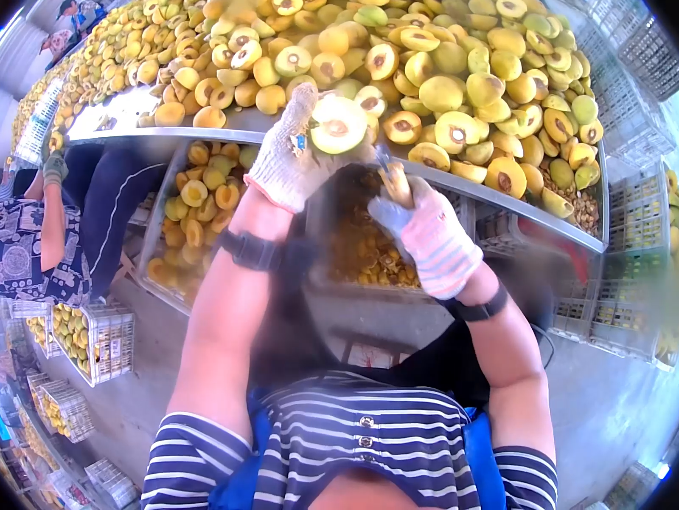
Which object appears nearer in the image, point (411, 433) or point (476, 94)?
point (411, 433)

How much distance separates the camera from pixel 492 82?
0.27 m

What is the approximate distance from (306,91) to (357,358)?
0.69 m

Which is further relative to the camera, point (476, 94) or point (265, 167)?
point (476, 94)

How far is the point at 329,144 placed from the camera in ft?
0.93

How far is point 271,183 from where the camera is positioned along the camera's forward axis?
0.848 ft

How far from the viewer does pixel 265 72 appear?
0.38 metres

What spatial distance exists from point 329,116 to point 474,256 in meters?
0.22

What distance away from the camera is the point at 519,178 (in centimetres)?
32.9

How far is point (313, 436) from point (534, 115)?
1.894 ft

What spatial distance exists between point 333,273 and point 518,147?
565 mm

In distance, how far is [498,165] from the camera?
13.37 inches

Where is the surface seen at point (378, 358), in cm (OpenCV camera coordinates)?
(12.0, 31.8, 75.0)

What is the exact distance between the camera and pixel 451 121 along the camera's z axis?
1.059ft

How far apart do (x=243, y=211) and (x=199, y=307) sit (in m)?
0.12

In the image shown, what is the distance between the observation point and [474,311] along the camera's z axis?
26.2 cm

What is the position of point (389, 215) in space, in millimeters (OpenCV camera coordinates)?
(51, -40, 260)

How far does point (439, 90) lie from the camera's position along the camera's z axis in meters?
0.31

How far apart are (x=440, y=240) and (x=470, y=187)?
17.1 centimetres

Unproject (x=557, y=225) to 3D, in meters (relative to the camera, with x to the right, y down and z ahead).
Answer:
(0.375, -0.049, 0.327)
